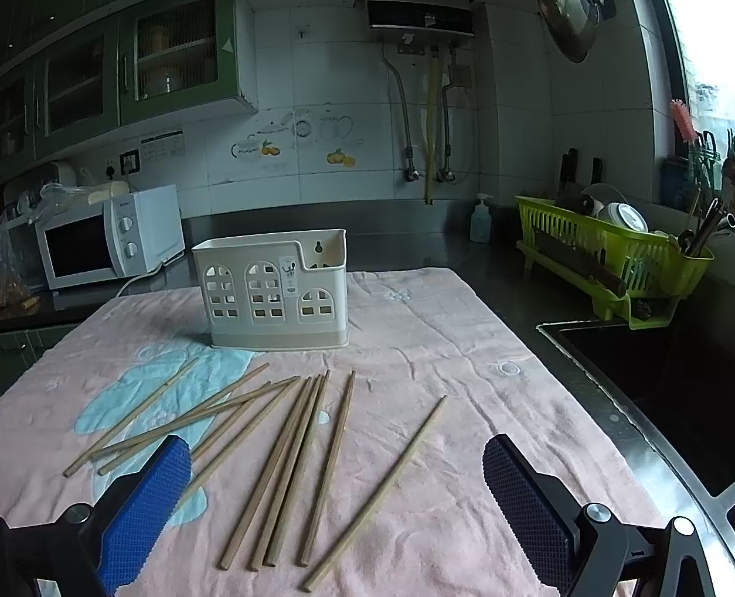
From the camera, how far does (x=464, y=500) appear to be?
0.24m

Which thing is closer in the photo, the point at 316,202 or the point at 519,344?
the point at 519,344

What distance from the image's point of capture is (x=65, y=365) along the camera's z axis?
1.359 feet

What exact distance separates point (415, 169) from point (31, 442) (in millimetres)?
1290

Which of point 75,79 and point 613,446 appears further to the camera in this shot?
point 75,79

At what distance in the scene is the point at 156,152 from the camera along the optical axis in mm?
1087

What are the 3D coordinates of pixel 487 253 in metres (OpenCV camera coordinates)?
(0.350, -0.134, 1.011)

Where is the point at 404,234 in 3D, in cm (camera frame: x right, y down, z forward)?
(13.5, -23.2, 128.4)

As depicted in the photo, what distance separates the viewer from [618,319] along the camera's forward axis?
57.5cm

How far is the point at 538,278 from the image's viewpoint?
2.609ft

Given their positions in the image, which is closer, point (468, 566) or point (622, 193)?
point (468, 566)

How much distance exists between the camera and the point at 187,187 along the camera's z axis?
1156 millimetres

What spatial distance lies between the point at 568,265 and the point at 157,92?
1201mm

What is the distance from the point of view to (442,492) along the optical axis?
0.809 ft

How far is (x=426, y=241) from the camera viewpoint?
114.9 cm

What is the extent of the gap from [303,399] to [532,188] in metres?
1.13

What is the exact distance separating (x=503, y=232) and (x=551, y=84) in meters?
0.60

